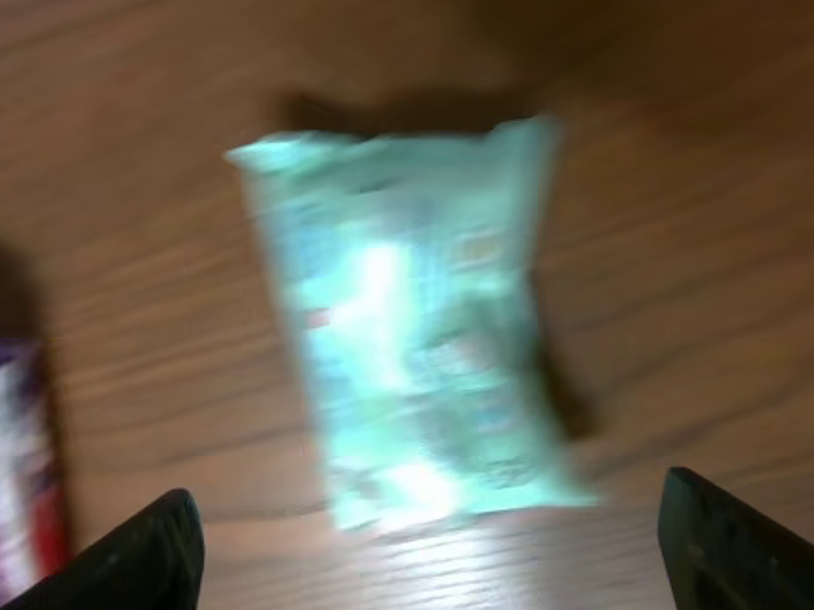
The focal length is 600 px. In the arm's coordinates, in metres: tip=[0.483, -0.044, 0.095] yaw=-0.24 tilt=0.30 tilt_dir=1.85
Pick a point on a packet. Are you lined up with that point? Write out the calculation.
Packet: pixel (395, 216)
Where the gripper would land: (454, 397)
Error right in the image ≈ -0.015 m
Error up in the image ≈ 0.049 m
Image right, in the arm's axes = (cos(yaw), sin(yaw)) = (cos(-0.24), sin(-0.24)) = (0.971, -0.238)
Image up, in the arm's axes = (-sin(yaw), cos(yaw)) = (0.238, 0.971)
Move = error right × image right + error up × image up = -0.015 × (0.971, -0.238) + 0.049 × (0.238, 0.971) = (-0.003, 0.051) m
Target = tip + move = (0.483, -0.044) + (-0.003, 0.051) = (0.480, 0.007) m
Length of the move = √((-0.003)² + 0.051²) = 0.051 m
Lined up (within 0.02 m)? 0.051 ≥ 0.02, so no
